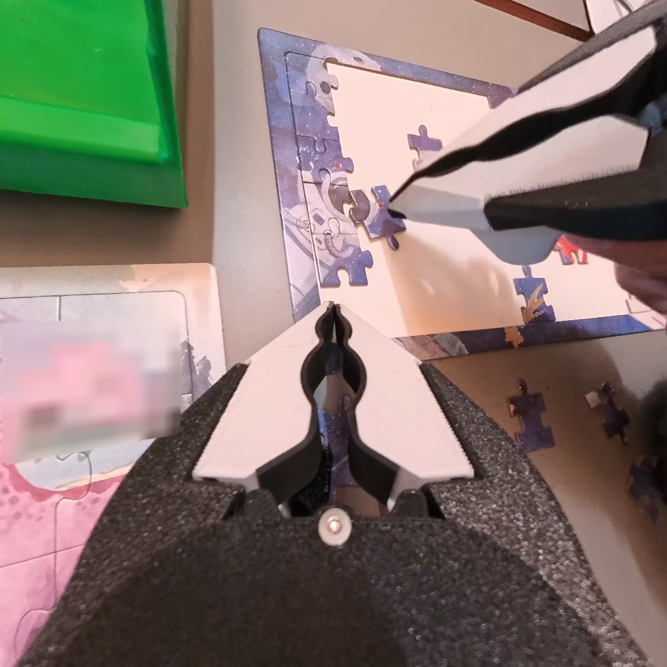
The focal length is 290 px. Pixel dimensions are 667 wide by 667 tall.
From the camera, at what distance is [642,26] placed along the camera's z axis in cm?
9.6

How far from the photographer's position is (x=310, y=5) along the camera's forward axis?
0.20 m

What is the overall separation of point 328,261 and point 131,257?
0.302ft

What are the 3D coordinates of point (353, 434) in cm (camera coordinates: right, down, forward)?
(0.5, 2.5, 7.3)

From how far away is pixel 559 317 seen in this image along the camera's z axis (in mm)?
200

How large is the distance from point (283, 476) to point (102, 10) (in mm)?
243

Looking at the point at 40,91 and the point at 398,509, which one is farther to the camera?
the point at 40,91

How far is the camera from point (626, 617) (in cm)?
16.0

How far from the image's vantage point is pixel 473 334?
17.7 centimetres

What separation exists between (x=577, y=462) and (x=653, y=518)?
6.6cm

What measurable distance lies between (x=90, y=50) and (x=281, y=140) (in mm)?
97

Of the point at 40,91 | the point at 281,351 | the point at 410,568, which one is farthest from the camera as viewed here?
the point at 40,91

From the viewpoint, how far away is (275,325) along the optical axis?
0.15 metres

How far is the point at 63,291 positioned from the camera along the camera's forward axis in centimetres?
12.4

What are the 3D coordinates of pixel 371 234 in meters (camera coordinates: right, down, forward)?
(0.023, -0.058, 0.174)

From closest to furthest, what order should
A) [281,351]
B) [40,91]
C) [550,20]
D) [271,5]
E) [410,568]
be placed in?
[410,568] < [281,351] < [40,91] < [271,5] < [550,20]

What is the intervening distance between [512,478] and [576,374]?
7.06 inches

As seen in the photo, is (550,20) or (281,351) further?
(550,20)

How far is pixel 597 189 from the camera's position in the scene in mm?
82

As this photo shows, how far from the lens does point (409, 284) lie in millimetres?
173

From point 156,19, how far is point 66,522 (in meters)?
0.15

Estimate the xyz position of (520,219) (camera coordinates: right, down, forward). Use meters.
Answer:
(0.067, -0.041, 0.104)

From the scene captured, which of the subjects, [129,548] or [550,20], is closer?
[129,548]
